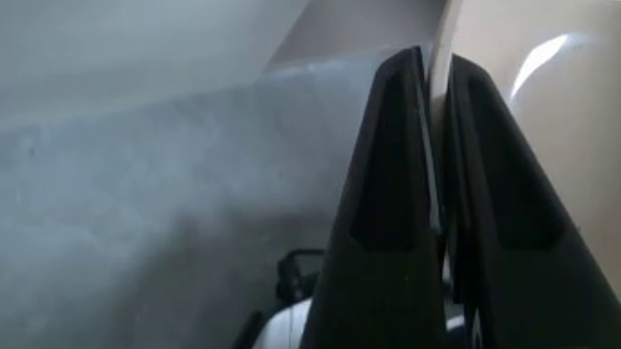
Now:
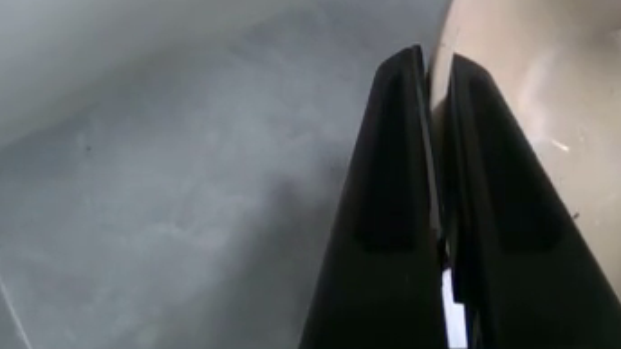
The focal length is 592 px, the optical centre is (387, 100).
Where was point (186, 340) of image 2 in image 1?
[71, 332]
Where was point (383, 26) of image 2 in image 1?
[296, 116]
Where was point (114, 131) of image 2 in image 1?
[59, 142]
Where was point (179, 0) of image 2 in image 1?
[182, 70]
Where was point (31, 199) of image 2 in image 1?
out of view
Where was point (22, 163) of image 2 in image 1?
out of view
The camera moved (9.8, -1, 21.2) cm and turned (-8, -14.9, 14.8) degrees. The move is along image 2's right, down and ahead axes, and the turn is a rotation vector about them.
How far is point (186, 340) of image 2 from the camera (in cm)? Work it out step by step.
In image 1: (71, 332)
Lens distortion: small
Without the rotation = (71, 332) rotated by (8, 14.9, -14.8) degrees = (306, 271)
Shift in x = 306 - 186 = 120 px
Pixels from centre = 306 - 387 = -81 px
Depth = (focal length × move right - pixels from centre × move ahead) / shift = (592 × 9.8 - (-81) × 21.2) / 120 = (5801.6 - (-1717.2)) / 120 = 7518.8 / 120 = 62.7 cm
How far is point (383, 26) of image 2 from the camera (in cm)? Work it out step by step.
In image 1: (296, 116)
Lens distortion: small
Without the rotation = (296, 116) rotated by (8, 14.9, -14.8) degrees = (446, 37)
Shift in x = 446 - 383 = 63 px
Pixels from centre = 446 - 387 = 59 px
Depth = (focal length × move right - pixels from centre × move ahead) / shift = (592 × 9.8 - 59 × 21.2) / 63 = (5801.6 - 1250.8) / 63 = 4550.8 / 63 = 72.2 cm
